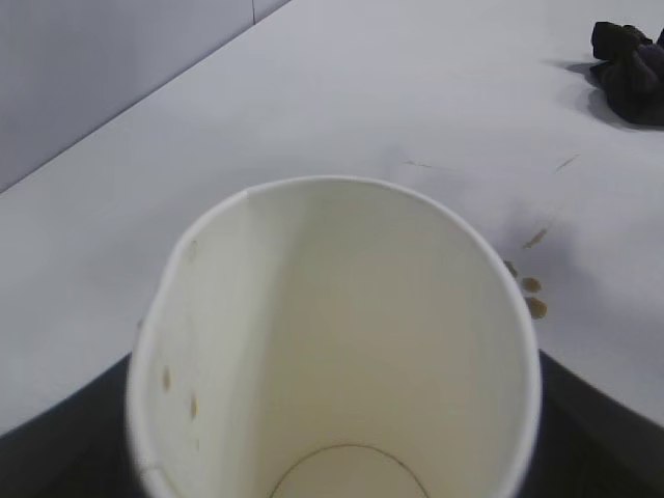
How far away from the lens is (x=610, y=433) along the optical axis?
7.6cm

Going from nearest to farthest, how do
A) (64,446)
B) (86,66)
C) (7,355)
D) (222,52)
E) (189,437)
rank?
(64,446) < (189,437) < (7,355) < (86,66) < (222,52)

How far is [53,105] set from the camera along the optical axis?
0.305 m

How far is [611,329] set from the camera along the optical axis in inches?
9.98

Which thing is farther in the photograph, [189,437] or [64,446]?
[189,437]

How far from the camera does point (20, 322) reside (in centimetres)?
25.9

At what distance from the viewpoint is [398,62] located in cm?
39.1

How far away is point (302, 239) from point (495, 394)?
0.057 m

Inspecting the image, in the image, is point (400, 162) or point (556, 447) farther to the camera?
point (400, 162)

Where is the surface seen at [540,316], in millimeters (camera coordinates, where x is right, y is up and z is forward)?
(96, -40, 258)

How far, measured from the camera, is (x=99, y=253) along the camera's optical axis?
28.3 centimetres

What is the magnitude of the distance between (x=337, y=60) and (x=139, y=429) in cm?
34.7

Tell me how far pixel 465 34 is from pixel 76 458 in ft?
1.350

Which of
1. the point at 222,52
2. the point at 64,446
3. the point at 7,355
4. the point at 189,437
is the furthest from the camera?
the point at 222,52

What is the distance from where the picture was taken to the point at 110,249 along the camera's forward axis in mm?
285

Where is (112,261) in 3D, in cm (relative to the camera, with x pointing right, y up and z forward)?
(-11.8, -1.4, 27.9)

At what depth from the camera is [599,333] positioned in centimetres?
25.3

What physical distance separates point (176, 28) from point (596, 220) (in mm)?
286

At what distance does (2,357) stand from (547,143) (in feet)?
1.043

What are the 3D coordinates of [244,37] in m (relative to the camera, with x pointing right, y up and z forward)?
(-0.072, 0.149, 0.408)

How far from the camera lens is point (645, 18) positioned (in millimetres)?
434

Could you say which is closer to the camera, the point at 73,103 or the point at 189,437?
the point at 189,437
